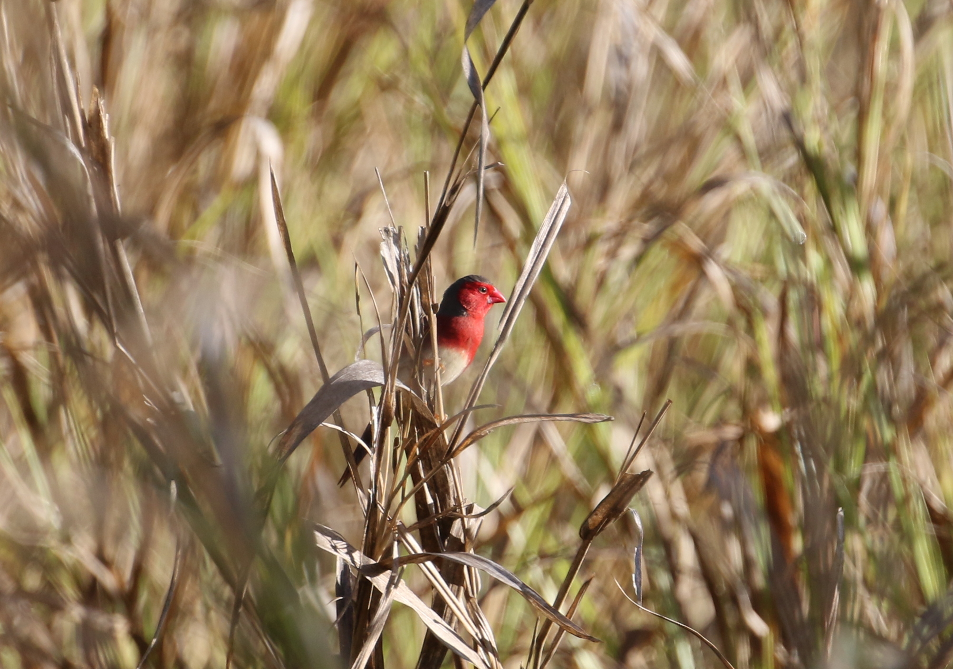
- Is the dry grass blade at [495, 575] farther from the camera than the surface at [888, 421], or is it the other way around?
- the surface at [888, 421]
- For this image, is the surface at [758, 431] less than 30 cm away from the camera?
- nope
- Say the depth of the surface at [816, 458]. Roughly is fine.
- approx. 58 cm
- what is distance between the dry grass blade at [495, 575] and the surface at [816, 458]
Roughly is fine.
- approx. 18 cm
